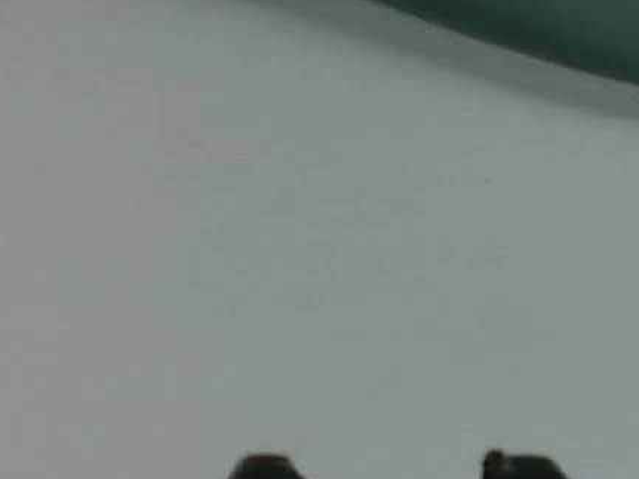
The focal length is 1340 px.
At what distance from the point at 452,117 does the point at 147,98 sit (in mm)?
65

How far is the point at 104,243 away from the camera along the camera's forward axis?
240mm

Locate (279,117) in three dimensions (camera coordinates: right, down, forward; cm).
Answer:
(-0.8, -2.3, 25.8)

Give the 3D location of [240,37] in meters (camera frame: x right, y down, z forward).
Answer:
(-0.015, -0.039, 0.255)

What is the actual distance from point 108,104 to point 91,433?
5.9 cm

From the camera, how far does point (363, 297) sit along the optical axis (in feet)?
0.853

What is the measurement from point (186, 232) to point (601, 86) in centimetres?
10.1

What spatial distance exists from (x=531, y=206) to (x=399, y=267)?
0.034 metres

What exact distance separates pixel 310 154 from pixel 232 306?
3.4 centimetres

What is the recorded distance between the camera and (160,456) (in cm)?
24.0

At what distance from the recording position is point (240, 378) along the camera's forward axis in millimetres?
247

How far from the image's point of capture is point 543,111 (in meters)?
0.282

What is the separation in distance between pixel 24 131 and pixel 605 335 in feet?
0.417

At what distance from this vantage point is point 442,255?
26.8 cm

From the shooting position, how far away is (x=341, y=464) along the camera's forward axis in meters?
0.253

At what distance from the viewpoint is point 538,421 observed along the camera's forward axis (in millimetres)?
272

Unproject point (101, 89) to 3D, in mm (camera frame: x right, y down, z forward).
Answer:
(-39, -27, 243)

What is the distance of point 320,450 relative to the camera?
0.252m
